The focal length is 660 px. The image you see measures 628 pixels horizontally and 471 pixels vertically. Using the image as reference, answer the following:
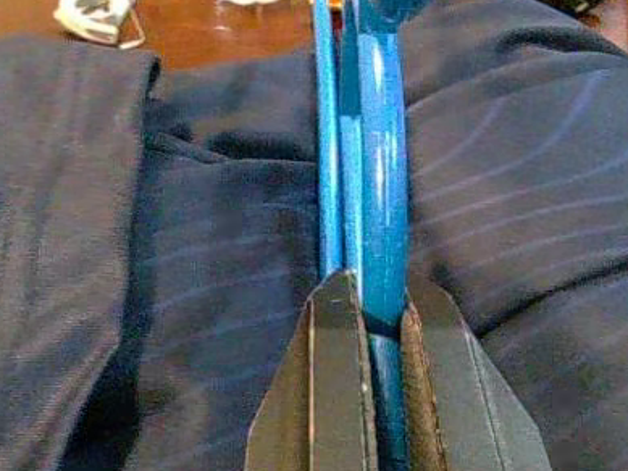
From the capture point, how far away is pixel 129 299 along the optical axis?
16.5 cm

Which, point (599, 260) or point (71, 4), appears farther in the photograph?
point (71, 4)

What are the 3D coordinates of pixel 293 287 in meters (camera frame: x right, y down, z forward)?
(-0.005, 0.014, 0.172)

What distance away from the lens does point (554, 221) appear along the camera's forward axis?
6.55 inches

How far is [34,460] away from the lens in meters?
0.139

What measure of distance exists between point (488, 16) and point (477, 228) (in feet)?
0.312

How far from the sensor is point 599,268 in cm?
15.4

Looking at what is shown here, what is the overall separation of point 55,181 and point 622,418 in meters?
0.149

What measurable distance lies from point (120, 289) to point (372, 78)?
0.098m

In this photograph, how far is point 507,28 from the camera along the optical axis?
219mm

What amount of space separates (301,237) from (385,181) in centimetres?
10.0

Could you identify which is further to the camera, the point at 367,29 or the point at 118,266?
the point at 118,266

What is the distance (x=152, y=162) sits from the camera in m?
0.189

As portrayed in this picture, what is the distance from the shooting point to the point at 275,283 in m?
0.172

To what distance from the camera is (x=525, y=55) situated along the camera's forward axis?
0.213 meters

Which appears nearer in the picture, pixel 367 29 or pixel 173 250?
pixel 367 29

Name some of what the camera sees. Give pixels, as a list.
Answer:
- blue hanger [359,145]

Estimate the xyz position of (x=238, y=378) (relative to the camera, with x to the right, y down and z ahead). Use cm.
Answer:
(-1.7, 3.3, 15.3)
